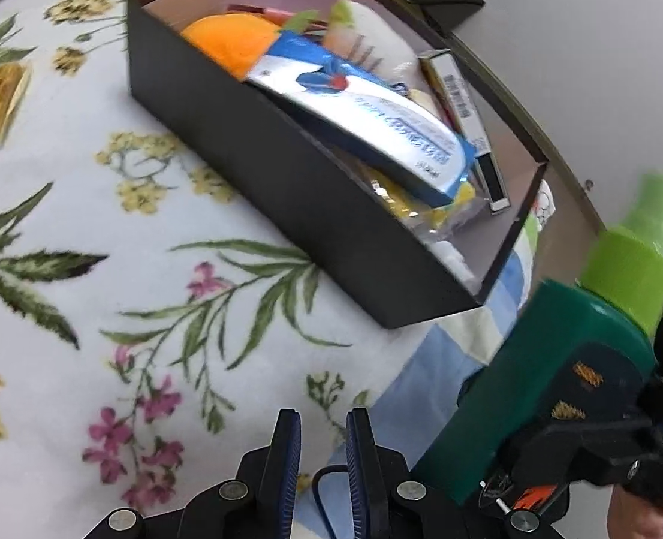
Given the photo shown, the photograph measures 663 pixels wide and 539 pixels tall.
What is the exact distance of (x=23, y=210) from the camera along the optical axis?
8.21 inches

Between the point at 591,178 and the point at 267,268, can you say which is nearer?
the point at 267,268

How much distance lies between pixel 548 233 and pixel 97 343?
1628 mm

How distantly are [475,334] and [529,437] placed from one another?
288 millimetres

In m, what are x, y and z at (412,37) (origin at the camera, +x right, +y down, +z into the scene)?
(0.076, -0.224, 0.296)

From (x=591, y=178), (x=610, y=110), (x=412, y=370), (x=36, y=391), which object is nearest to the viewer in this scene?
(x=36, y=391)

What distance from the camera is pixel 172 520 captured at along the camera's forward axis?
0.205ft

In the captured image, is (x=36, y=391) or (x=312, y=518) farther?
(x=312, y=518)

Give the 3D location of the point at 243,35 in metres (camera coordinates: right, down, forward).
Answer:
(-0.059, -0.165, 0.214)

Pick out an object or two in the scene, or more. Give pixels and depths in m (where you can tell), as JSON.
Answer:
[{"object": "black container", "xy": [307, 173], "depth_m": 0.218}, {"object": "flowered blanket", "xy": [31, 275], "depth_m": 0.201}, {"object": "bottle", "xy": [558, 377]}]

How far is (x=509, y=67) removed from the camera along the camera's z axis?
56.73 inches

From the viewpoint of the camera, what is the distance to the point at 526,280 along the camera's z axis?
15.69 inches

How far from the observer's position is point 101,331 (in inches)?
8.41

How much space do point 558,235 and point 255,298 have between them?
160.3 cm

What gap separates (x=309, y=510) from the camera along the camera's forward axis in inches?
9.12

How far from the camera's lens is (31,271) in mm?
201

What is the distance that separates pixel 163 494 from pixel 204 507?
188 millimetres

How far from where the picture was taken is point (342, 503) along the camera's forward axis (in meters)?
0.243
